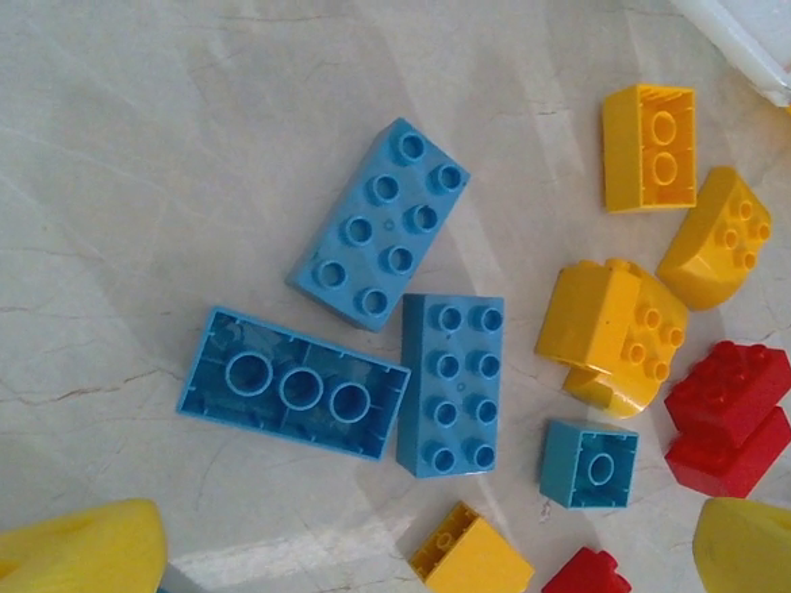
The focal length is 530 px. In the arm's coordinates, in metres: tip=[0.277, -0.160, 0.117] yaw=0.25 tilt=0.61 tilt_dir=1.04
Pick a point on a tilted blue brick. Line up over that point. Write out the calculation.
Tilted blue brick: at (380, 222)
Spot straight below the gripper: (316, 433)
Error right in the image: about 0.021 m
Error up in the image: about 0.066 m
Image right, in the arm's axes = (cos(yaw), sin(yaw)) = (cos(0.25), sin(0.25)) = (0.969, 0.247)
Image up, in the arm's axes = (-sin(yaw), cos(yaw)) = (-0.247, 0.969)
Move = error right * image right + error up * image up = 0.021 * (0.969, 0.247) + 0.066 * (-0.247, 0.969) = (0.004, 0.069) m
New position = tip + move = (0.277, -0.160) + (0.004, 0.069) = (0.281, -0.091) m
Distance to move = sqrt(0.004^2 + 0.069^2) = 0.069 m
Lined up before moving (within 0.02 m)? 0.069 >= 0.02, so no
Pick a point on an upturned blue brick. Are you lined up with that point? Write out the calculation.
Upturned blue brick: at (291, 385)
Spot straight below the gripper: (316, 433)
Error right in the image: about -0.006 m
Error up in the image: about 0.015 m
Image right, in the arm's axes = (cos(yaw), sin(yaw)) = (cos(0.25), sin(0.25)) = (0.969, 0.247)
Image up, in the arm's axes = (-sin(yaw), cos(yaw)) = (-0.247, 0.969)
Move = error right * image right + error up * image up = -0.006 * (0.969, 0.247) + 0.015 * (-0.247, 0.969) = (-0.010, 0.013) m
New position = tip + move = (0.277, -0.160) + (-0.010, 0.013) = (0.267, -0.147) m
Distance to move = sqrt((-0.010)^2 + 0.013^2) = 0.016 m
Lined up (within 0.02 m)? 0.016 < 0.02, so yes
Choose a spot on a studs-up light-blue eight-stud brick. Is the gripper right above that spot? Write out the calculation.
Studs-up light-blue eight-stud brick: at (452, 385)
Spot straight below the gripper: (316, 433)
Error right in the image: about 0.047 m
Error up in the image: about 0.012 m
Image right, in the arm's axes = (cos(yaw), sin(yaw)) = (cos(0.25), sin(0.25)) = (0.969, 0.247)
Image up, in the arm's axes = (-sin(yaw), cos(yaw)) = (-0.247, 0.969)
Move = error right * image right + error up * image up = 0.047 * (0.969, 0.247) + 0.012 * (-0.247, 0.969) = (0.043, 0.023) m
New position = tip + move = (0.277, -0.160) + (0.043, 0.023) = (0.320, -0.137) m
Distance to move = sqrt(0.043^2 + 0.023^2) = 0.049 m
Lined up (within 0.02 m)? 0.049 >= 0.02, so no
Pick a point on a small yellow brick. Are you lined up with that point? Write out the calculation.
Small yellow brick: at (472, 565)
Spot straight below the gripper: (316, 433)
Error right in the image: about 0.059 m
Error up in the image: about -0.057 m
Image right, in the arm's axes = (cos(yaw), sin(yaw)) = (cos(0.25), sin(0.25)) = (0.969, 0.247)
Image up, in the arm's axes = (-sin(yaw), cos(yaw)) = (-0.247, 0.969)
Move = error right * image right + error up * image up = 0.059 * (0.969, 0.247) + (-0.057) * (-0.247, 0.969) = (0.071, -0.041) m
New position = tip + move = (0.277, -0.160) + (0.071, -0.041) = (0.348, -0.201) m
Distance to move = sqrt(0.071^2 + (-0.041)^2) = 0.082 m
Lined up (within 0.02 m)? 0.082 >= 0.02, so no
